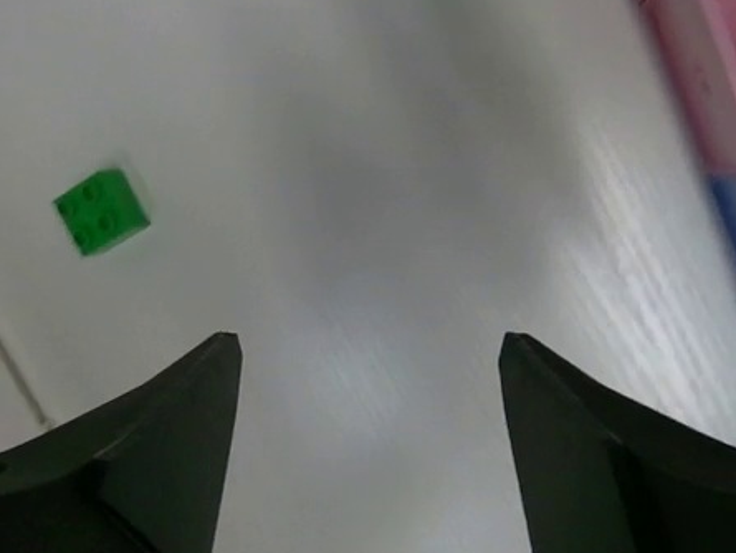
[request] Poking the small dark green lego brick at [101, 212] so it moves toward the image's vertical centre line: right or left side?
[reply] left
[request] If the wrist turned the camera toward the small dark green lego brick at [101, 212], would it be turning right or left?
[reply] left
